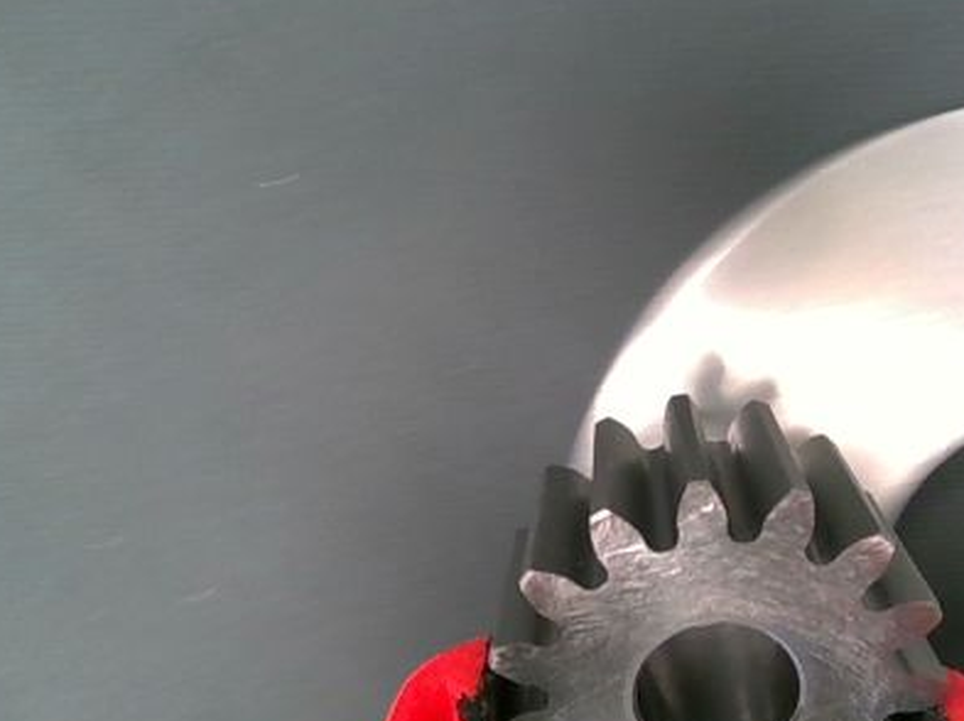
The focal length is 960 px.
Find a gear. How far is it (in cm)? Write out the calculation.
Location: (732, 604)
Edge pixels: (521, 577), (929, 702)
Span in pixels = sqrt((929 - 521)^2 + (702 - 577)^2) = 427 px
Physical span ≈ 3.9 cm
Depth = focal length * physical span / span in pixels = 960 * 3.9 / 427 = 8.8 cm
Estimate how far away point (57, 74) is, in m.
0.122
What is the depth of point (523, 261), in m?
0.129
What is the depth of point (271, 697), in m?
0.145
